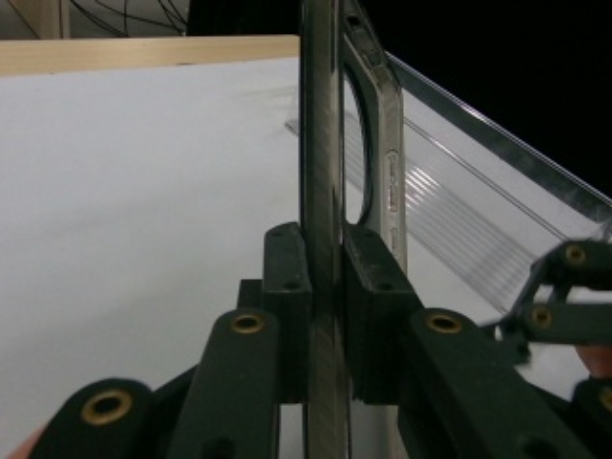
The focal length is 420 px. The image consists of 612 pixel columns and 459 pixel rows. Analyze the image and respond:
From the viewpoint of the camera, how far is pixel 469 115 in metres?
0.357

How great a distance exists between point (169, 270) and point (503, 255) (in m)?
0.265

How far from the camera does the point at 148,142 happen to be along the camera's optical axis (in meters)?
0.308

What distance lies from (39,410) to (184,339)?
0.224 ft

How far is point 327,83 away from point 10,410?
17.8 centimetres

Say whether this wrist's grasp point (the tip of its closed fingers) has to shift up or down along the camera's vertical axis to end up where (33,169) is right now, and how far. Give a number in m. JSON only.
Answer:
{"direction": "up", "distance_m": 0.046}

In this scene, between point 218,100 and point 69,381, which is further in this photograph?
point 218,100

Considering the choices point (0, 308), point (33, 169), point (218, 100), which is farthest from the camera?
point (218, 100)

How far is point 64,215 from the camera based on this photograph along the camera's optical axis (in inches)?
9.28

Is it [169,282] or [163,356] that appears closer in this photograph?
[163,356]

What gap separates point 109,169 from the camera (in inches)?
10.82

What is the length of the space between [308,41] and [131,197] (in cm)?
21.0

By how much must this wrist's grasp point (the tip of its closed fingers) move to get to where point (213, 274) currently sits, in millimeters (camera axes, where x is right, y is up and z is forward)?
(-59, -19, 130)

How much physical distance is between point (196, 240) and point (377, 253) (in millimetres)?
196

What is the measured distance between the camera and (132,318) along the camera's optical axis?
0.208 m

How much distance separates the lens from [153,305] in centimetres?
21.7

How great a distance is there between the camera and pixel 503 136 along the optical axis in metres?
0.350

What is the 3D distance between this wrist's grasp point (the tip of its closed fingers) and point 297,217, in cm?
19.4

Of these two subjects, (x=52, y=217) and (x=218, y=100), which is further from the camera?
(x=218, y=100)

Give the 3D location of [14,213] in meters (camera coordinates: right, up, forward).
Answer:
(-0.165, 0.009, 0.224)

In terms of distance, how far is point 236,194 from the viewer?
0.301 m

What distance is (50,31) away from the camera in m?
1.467

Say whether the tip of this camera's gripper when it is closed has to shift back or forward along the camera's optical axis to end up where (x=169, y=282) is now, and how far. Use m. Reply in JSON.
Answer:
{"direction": "forward", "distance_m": 0.116}

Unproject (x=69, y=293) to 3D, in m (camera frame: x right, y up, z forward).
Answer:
(-0.120, -0.033, 0.204)

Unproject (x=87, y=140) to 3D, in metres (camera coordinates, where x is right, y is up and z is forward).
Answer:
(-0.155, 0.063, 0.285)

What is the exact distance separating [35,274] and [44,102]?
0.528 ft

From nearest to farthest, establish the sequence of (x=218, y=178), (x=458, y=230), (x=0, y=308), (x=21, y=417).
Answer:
(x=21, y=417) < (x=0, y=308) < (x=218, y=178) < (x=458, y=230)
